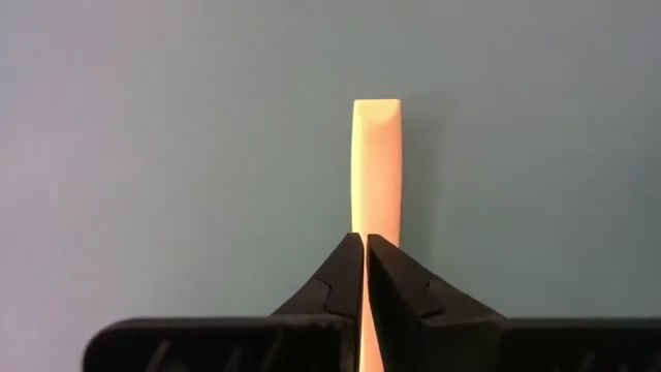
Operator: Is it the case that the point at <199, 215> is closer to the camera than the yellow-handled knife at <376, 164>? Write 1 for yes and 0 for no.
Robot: 0
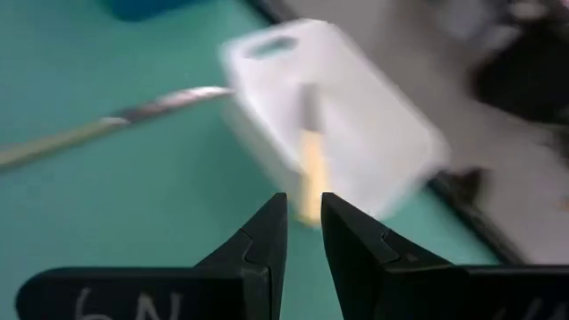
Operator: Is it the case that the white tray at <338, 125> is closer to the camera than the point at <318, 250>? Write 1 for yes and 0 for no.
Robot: 0
